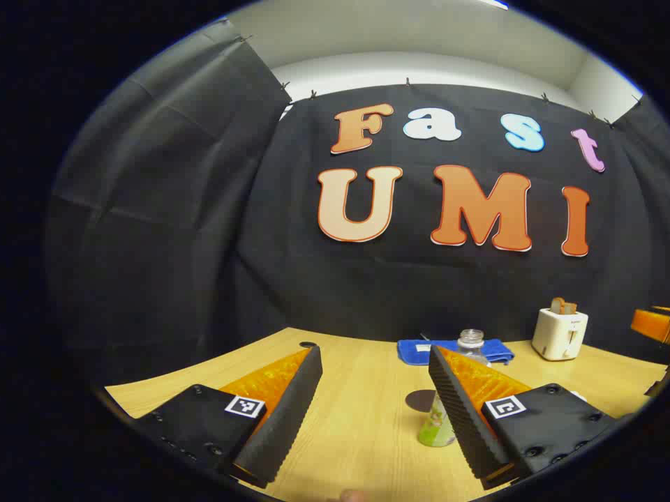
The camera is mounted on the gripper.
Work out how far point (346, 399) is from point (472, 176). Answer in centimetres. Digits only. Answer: 81.8
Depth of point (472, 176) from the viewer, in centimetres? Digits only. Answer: 62.5
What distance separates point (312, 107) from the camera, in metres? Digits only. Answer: 0.932
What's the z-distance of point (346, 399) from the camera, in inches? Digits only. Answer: 12.3
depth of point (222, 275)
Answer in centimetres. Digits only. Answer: 73.7
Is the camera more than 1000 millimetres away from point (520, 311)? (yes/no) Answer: No
